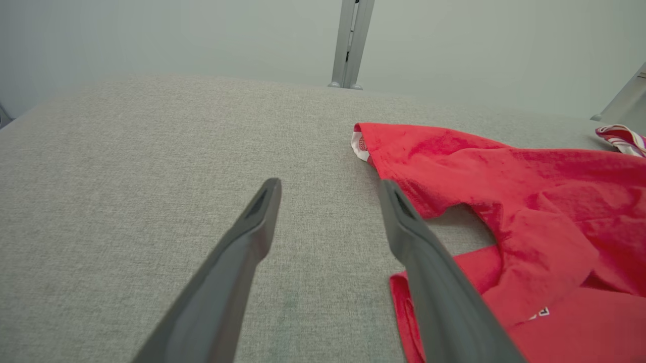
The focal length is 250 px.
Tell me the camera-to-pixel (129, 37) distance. ~588 millimetres.
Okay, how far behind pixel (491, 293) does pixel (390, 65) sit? ~534 millimetres.
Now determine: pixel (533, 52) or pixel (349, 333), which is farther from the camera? Pixel (533, 52).
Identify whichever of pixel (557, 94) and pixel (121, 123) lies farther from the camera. Pixel (557, 94).
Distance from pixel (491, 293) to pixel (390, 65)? ~662 millimetres.
